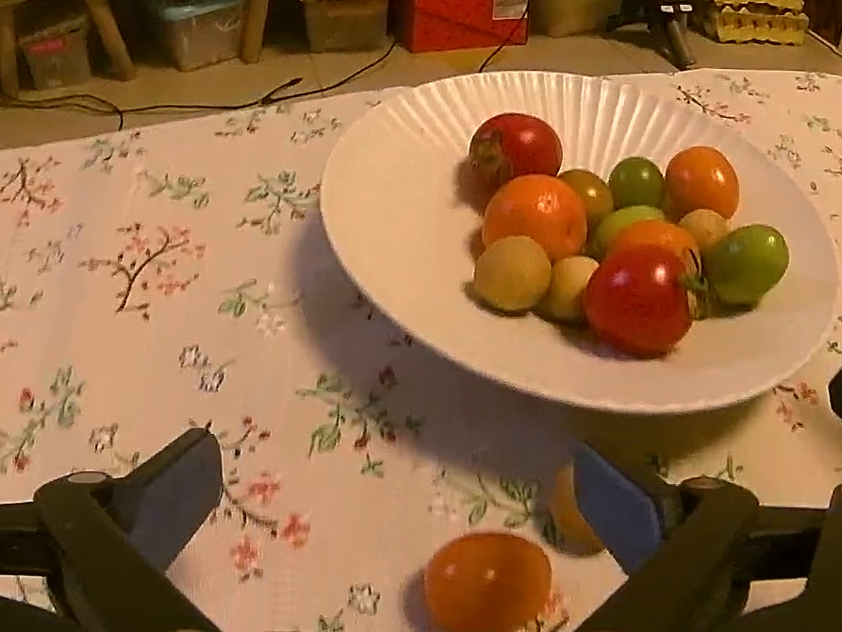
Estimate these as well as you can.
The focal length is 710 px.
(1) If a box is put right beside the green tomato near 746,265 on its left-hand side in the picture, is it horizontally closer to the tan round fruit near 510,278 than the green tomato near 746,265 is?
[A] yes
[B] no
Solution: [A]
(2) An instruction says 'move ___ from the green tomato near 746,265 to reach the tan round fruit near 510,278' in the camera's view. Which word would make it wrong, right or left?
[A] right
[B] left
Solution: [A]
